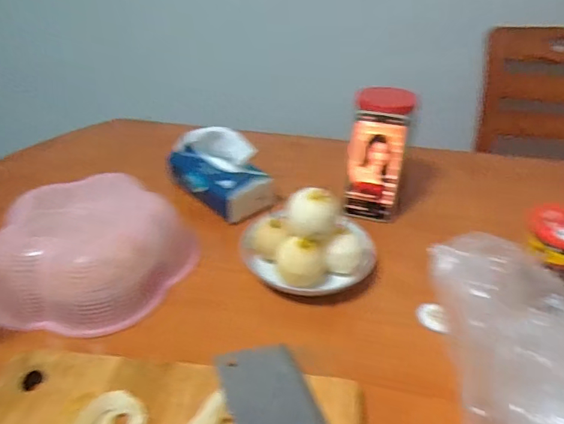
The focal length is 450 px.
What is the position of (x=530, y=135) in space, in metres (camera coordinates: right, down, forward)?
(0.739, -0.227, 1.363)

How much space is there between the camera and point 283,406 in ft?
1.391

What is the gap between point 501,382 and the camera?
342mm

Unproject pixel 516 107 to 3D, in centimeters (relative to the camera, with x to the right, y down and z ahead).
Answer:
(69.8, -31.1, 136.0)

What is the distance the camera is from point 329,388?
44.3cm

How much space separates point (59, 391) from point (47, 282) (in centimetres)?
14.3

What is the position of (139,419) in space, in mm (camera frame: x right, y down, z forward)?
(-128, 186, 408)

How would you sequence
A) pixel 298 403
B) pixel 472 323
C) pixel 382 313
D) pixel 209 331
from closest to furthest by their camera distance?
pixel 472 323, pixel 298 403, pixel 209 331, pixel 382 313

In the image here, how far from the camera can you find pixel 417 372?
494 mm

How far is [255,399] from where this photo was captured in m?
0.428

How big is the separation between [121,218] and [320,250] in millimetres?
262

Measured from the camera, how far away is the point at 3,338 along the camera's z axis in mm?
499

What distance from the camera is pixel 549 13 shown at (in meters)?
1.330

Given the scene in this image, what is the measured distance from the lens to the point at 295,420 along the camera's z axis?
415mm

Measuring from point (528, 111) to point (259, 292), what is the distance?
1.173m

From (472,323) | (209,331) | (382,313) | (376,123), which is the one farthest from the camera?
(376,123)

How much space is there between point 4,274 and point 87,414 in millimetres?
201

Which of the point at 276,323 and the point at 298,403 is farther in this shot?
the point at 276,323

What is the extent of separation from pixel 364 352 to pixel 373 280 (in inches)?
4.53

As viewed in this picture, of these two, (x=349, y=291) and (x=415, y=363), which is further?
(x=349, y=291)

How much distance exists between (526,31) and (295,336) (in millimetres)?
1201

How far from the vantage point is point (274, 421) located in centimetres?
41.3

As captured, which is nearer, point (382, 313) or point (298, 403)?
point (298, 403)
